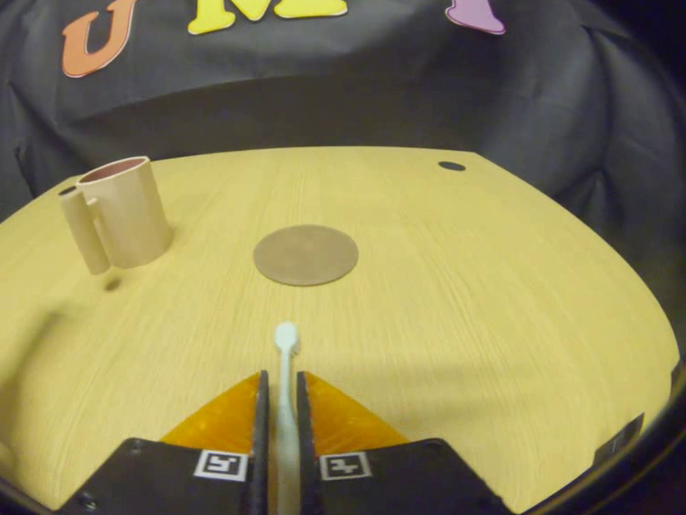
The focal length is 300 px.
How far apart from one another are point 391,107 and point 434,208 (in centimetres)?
34.8

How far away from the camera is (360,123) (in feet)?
1.872

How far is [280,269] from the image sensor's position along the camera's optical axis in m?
0.244

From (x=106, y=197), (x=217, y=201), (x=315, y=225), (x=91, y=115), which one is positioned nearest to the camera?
(x=106, y=197)

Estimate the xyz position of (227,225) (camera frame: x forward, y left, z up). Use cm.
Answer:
(30.8, 13.0, 4.1)

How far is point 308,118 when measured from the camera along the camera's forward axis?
55.5cm

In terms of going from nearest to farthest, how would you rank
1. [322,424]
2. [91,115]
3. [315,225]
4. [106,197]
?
[322,424], [106,197], [315,225], [91,115]

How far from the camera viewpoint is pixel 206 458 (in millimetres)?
58

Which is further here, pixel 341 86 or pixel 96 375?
pixel 341 86

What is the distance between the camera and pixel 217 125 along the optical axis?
0.535m

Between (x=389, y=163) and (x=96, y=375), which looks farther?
(x=389, y=163)

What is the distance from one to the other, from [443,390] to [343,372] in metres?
0.066

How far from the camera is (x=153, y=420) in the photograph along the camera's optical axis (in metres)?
0.115

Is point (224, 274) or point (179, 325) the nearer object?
point (179, 325)

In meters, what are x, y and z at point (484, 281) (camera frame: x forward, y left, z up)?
(0.241, -0.131, -0.025)

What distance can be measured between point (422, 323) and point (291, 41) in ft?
2.049

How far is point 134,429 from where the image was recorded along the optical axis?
0.106 m

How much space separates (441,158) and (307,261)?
46.2 cm

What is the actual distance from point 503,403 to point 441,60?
0.665m

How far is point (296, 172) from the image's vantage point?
46.0 centimetres

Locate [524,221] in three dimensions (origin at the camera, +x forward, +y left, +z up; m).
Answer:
(0.351, -0.264, 0.055)

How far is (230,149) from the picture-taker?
57.9 centimetres
